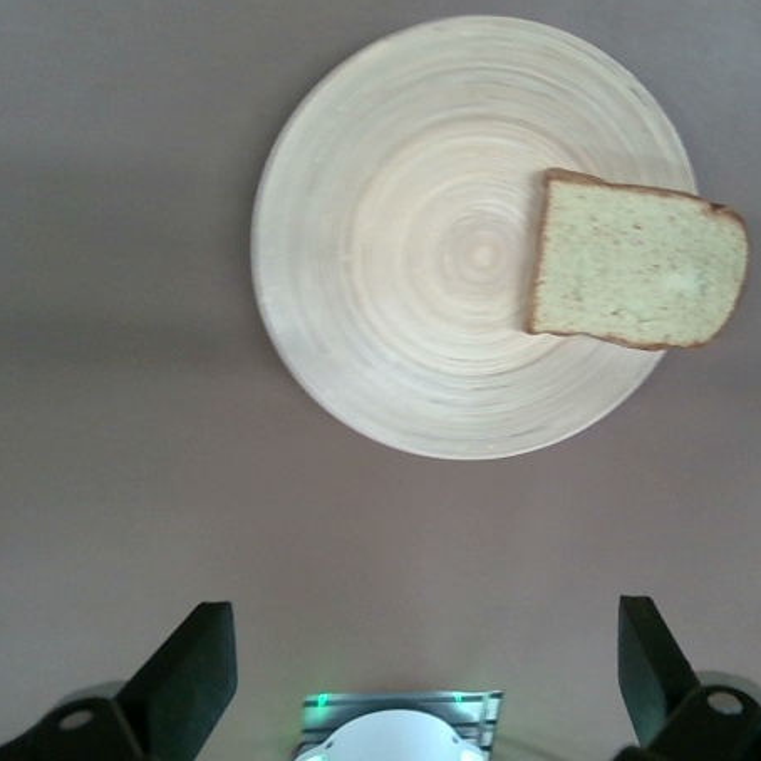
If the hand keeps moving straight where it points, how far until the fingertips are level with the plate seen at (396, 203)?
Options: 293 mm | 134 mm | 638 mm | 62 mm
293 mm

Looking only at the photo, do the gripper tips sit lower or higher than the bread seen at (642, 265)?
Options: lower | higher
lower

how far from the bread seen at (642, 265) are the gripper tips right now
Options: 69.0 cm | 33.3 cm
33.3 cm

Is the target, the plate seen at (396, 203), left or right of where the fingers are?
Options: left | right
left

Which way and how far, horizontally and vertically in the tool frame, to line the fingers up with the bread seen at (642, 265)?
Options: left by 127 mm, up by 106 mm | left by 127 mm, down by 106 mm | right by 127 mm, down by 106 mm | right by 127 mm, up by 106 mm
right by 127 mm, up by 106 mm

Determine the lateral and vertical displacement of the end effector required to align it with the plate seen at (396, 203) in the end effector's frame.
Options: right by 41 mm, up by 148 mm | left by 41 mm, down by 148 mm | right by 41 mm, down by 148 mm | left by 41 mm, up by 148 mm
left by 41 mm, up by 148 mm

